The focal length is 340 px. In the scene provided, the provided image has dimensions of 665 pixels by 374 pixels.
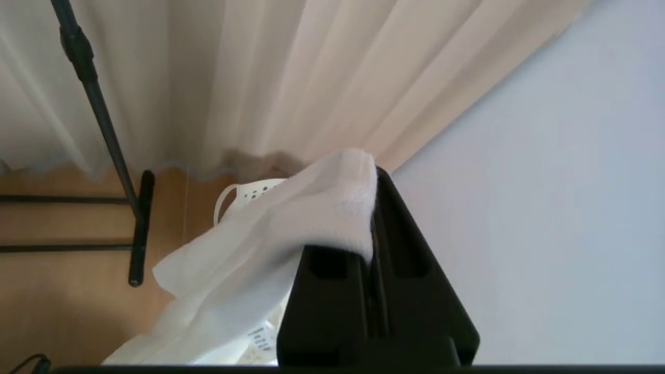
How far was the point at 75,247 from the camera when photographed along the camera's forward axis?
1059 millimetres

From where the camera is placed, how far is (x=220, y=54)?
2.511 feet

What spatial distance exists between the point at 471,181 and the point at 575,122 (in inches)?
13.68

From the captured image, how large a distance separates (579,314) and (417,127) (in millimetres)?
702

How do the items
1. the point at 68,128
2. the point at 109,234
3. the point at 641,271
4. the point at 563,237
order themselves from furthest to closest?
the point at 109,234, the point at 68,128, the point at 563,237, the point at 641,271

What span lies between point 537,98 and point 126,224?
1.305 meters

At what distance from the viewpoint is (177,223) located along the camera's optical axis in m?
1.199

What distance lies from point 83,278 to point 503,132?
1.333m

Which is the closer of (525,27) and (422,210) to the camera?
(525,27)

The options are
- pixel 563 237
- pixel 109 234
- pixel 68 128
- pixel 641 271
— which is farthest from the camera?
pixel 109 234

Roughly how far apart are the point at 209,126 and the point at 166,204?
39.0 centimetres

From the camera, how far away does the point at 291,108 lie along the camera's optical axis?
997 mm

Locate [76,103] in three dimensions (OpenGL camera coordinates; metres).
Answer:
(-0.691, 0.230, -0.901)

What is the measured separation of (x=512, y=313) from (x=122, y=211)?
1263mm

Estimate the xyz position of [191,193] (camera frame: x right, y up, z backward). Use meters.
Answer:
(-0.528, -0.019, -1.265)

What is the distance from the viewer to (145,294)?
3.537 feet

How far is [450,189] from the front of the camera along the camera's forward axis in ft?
3.825

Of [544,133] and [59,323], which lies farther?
[59,323]

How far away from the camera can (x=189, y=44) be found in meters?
0.757

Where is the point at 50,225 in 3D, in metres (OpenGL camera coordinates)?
(-0.898, -0.118, -1.063)

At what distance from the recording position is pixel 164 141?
44.93 inches

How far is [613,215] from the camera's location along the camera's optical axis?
702 mm

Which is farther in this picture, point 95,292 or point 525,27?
point 95,292
